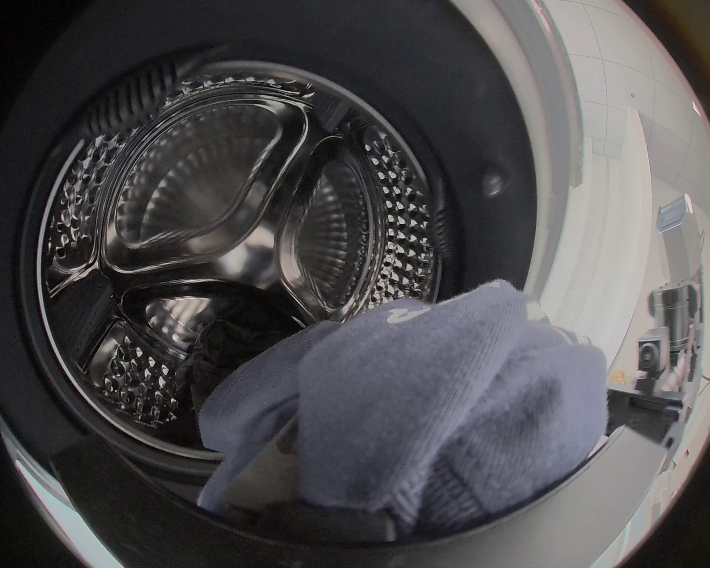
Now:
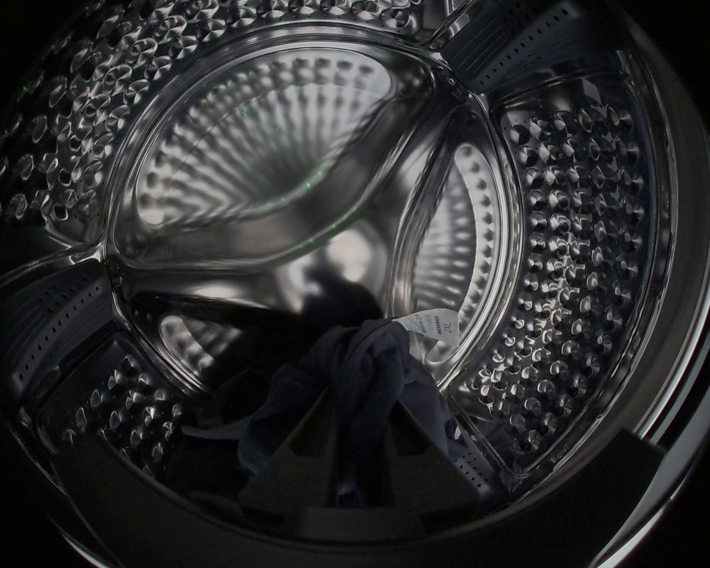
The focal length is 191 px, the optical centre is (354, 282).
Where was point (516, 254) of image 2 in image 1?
[380, 229]
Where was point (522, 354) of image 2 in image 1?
[388, 295]
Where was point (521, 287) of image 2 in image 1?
[385, 249]
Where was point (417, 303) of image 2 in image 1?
[303, 267]
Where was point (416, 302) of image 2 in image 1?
[302, 267]
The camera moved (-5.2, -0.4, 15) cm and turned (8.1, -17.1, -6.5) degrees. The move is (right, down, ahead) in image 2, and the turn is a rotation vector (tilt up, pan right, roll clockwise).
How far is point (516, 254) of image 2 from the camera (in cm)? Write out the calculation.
Match in image 1: (380, 229)
Lens distortion: too large to triangulate
Estimated depth ≈ 21.2 cm
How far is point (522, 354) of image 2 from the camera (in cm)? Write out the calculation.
Match in image 1: (388, 295)
Lens distortion: too large to triangulate
Estimated depth ≈ 19.7 cm
